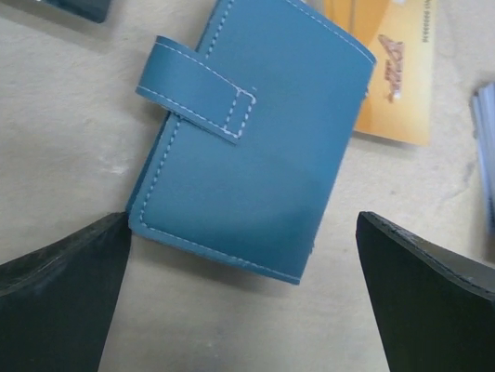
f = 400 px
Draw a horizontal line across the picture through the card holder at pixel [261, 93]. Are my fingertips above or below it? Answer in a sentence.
The fingertips appear below the card holder at pixel [261, 93] in the picture.
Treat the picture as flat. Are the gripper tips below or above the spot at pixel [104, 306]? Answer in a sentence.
In the picture, the gripper tips are above the spot at pixel [104, 306].
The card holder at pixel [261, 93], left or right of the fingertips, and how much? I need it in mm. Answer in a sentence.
The horizontal offset in the image from the tool tip to the card holder is 7 mm right.
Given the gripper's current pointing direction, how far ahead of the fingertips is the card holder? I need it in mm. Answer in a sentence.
The forward distance from the fingertips along the gripper's pointing direction to the card holder is 40 mm.
